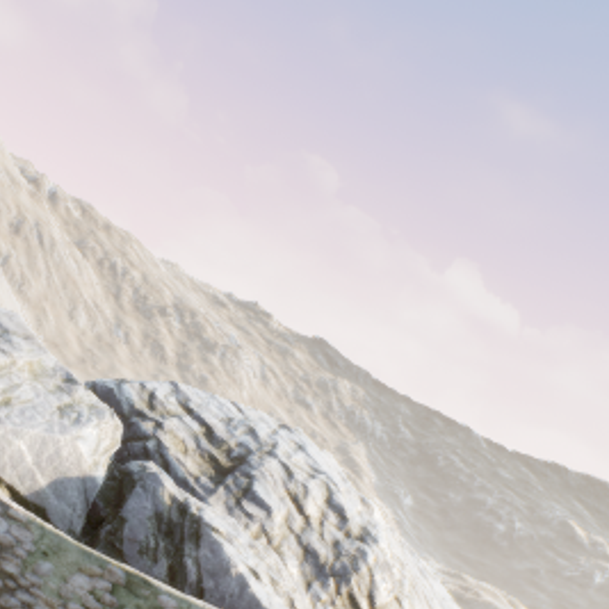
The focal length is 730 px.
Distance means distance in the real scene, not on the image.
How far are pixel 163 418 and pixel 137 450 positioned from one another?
6.53 feet

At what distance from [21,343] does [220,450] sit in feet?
23.5

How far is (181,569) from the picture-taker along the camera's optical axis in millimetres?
13366

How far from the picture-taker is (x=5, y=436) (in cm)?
1280

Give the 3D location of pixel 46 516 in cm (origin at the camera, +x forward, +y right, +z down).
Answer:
(1333, -507, 418)

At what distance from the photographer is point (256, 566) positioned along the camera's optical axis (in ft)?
48.3

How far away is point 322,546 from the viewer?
19.7 m

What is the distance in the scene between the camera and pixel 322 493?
2210 cm

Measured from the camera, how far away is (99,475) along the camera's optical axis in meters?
14.7

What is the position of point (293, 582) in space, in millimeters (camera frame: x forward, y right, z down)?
(17334, -256, 6851)

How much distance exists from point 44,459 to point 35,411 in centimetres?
109

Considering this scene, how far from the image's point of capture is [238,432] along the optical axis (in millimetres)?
22830

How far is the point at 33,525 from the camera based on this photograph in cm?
1052

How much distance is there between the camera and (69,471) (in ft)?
45.8

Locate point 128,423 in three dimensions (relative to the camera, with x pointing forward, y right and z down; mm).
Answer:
(18678, -4650, 3150)
